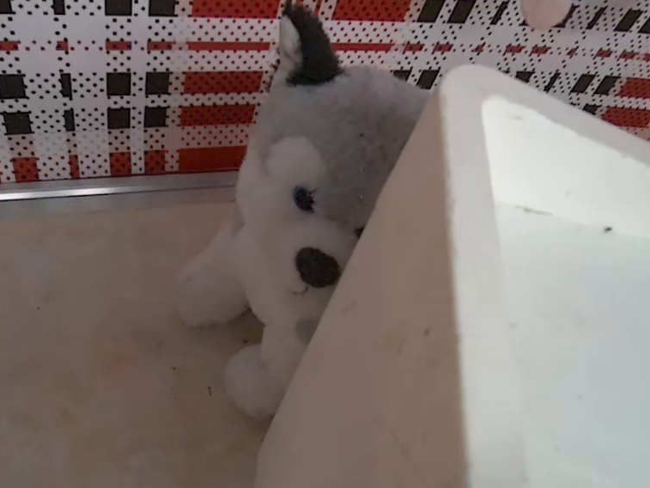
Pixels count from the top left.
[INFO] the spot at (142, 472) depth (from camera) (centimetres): 34
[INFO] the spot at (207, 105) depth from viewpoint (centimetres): 50
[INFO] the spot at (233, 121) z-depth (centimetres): 52
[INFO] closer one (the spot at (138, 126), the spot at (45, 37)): spot at (45, 37)
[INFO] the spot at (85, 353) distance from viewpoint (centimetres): 38
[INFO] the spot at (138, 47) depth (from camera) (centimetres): 43
